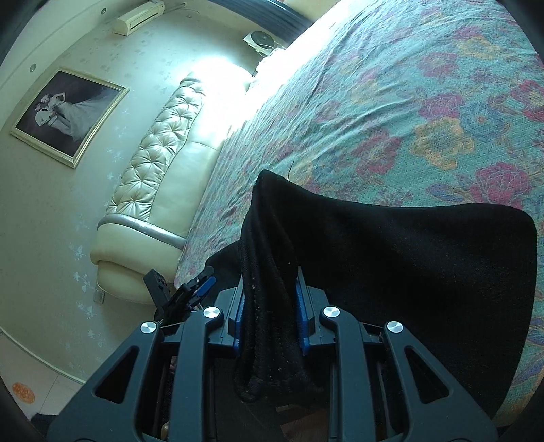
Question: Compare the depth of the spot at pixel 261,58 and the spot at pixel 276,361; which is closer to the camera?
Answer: the spot at pixel 276,361

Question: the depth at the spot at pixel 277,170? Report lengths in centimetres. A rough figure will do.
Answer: roughly 51 centimeters

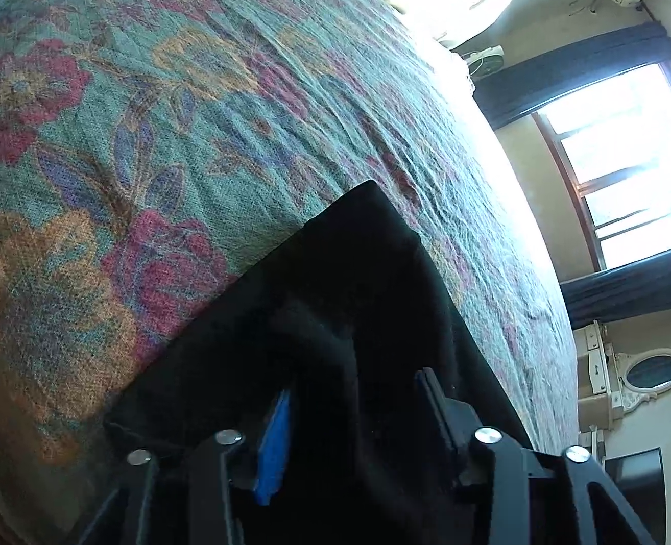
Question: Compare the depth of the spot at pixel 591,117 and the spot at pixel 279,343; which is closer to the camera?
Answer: the spot at pixel 279,343

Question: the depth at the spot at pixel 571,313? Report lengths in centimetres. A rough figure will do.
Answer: roughly 261 centimeters

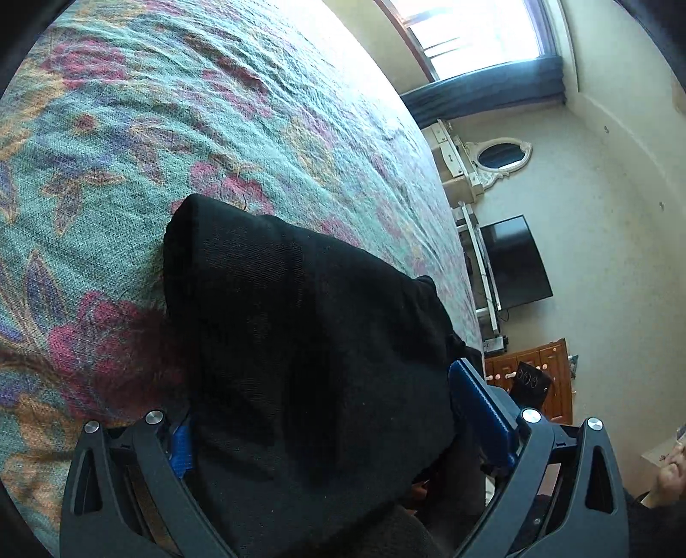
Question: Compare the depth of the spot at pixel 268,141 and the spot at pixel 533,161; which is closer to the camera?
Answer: the spot at pixel 268,141

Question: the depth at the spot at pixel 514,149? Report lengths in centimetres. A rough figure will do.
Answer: roughly 246 centimeters

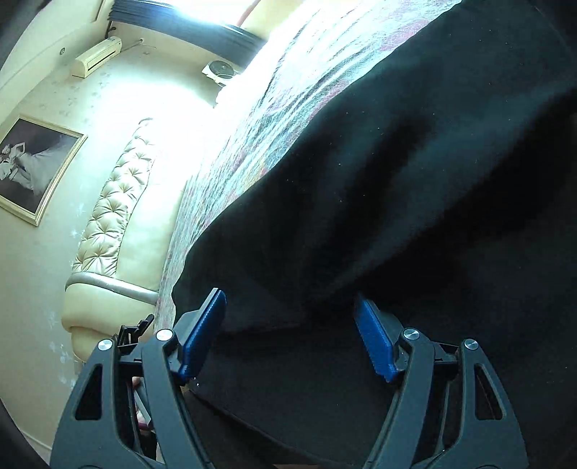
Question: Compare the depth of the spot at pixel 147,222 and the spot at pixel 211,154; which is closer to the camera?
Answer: the spot at pixel 211,154

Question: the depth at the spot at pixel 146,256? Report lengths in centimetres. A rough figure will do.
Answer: roughly 97 centimeters

